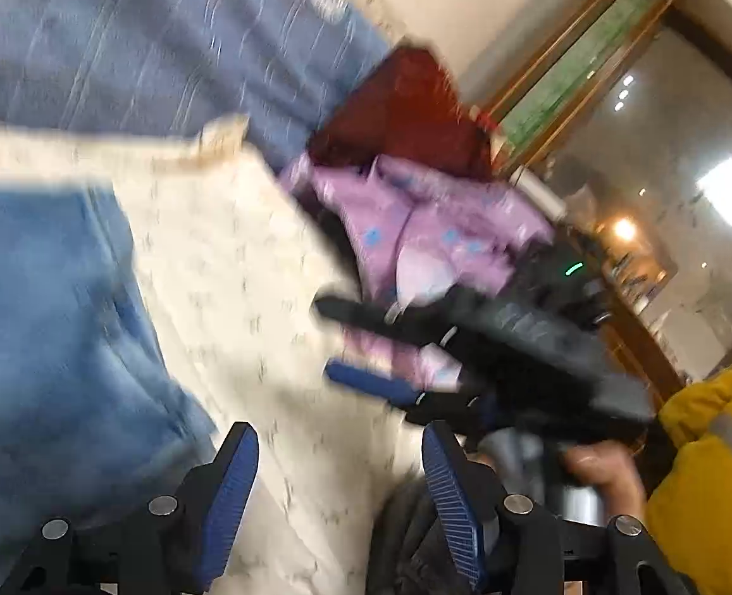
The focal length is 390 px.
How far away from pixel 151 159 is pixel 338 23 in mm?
426

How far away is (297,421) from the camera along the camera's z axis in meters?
0.24

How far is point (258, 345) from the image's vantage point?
0.874 ft

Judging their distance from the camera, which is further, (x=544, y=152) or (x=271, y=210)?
(x=544, y=152)

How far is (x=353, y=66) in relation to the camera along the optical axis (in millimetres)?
648

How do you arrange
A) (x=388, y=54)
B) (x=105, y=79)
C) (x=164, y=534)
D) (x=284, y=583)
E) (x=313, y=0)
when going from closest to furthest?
(x=164, y=534), (x=284, y=583), (x=105, y=79), (x=313, y=0), (x=388, y=54)

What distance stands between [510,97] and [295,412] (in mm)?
2835

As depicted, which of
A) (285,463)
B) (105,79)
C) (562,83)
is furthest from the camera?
(562,83)

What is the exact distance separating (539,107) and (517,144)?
13.63 inches

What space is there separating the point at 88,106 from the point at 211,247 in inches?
9.16

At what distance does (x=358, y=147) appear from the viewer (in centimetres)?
70.8

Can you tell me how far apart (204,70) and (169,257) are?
0.963 feet

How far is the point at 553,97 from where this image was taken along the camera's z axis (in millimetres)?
2332

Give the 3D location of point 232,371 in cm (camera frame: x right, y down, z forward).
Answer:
(-8.2, 4.5, 22.8)

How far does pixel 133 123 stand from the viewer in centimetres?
36.0

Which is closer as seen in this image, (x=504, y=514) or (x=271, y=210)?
(x=504, y=514)

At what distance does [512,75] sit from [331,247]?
8.582 feet

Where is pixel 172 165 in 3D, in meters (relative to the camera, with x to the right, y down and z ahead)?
(-0.215, -0.153, 0.383)

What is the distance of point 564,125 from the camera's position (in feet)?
7.73

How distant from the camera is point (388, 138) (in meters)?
0.71

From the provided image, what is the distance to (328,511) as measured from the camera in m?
0.20

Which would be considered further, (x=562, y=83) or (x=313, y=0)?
(x=562, y=83)

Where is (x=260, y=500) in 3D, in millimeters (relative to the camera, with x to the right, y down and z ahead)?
(-54, 106, 178)
